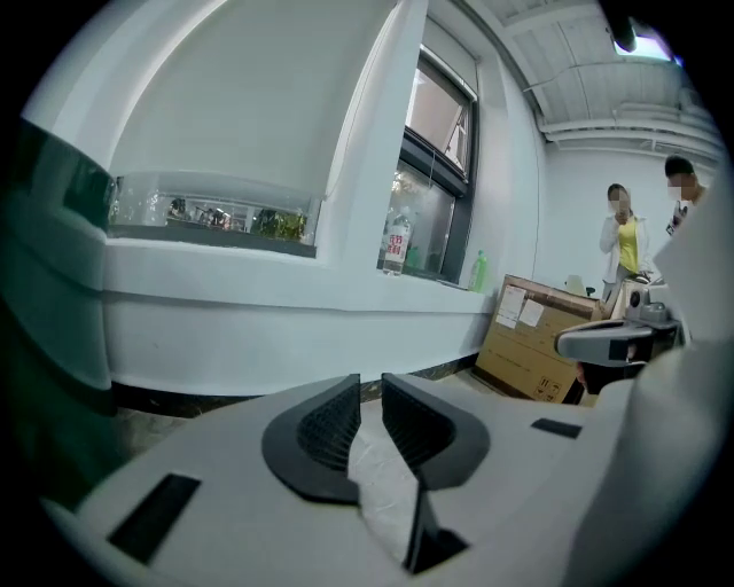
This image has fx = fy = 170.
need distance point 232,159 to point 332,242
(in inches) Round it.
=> About 15 inches apart.
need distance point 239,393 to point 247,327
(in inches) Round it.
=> About 7 inches apart.
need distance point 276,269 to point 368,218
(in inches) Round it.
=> About 9 inches apart.
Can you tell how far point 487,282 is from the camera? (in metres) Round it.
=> The camera is 0.83 metres from point 487,282.
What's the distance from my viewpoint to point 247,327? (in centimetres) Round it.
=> The camera is 32 centimetres from point 247,327.
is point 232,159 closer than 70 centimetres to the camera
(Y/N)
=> Y.
